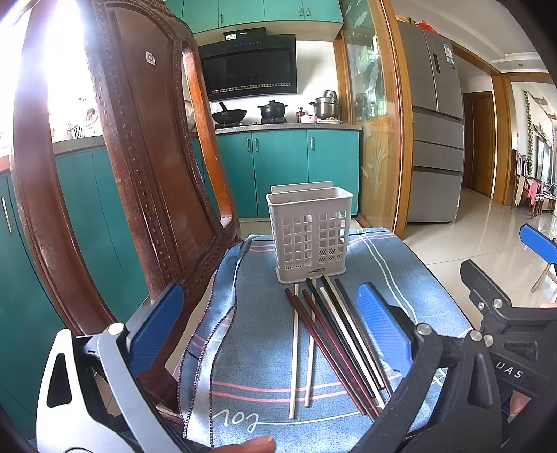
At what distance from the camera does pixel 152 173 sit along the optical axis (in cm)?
23.8

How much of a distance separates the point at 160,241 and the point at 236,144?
1.468 metres

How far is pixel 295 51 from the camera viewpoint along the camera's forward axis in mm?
1392

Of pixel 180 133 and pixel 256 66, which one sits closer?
pixel 180 133

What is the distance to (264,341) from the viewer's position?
271mm

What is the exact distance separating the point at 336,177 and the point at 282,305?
1.478m

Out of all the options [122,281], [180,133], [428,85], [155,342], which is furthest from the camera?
[428,85]

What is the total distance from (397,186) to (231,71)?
167.7 centimetres

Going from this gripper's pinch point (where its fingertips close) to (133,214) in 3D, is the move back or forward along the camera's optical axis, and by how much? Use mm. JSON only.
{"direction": "forward", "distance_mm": 72}

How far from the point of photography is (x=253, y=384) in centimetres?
20.4

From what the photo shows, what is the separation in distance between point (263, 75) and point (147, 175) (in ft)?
6.250

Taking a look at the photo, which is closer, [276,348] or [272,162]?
[276,348]

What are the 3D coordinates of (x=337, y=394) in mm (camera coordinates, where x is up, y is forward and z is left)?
(-199, 183, -80)

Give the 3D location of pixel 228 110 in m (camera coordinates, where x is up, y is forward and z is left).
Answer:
(0.947, 1.578, 0.344)

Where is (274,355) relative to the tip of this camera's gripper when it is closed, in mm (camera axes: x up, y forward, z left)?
(-140, 116, -6)

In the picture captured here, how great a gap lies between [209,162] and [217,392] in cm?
40.0

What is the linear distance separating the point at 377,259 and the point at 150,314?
1.489 feet

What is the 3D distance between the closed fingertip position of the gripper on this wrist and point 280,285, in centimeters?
27.3

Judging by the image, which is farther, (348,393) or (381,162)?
(381,162)

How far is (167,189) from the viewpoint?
0.875 ft

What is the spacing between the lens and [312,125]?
4.825ft

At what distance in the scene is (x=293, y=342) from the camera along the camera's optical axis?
264 millimetres

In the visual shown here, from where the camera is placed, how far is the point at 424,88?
1102mm

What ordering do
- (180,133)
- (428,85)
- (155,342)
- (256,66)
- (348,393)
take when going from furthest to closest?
(256,66) → (428,85) → (180,133) → (348,393) → (155,342)

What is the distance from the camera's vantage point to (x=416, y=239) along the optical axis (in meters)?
1.358

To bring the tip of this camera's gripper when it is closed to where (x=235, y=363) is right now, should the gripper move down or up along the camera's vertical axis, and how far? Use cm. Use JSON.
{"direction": "down", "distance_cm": 14.6}

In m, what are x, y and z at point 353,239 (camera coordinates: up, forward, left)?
(-0.038, 0.505, -0.210)
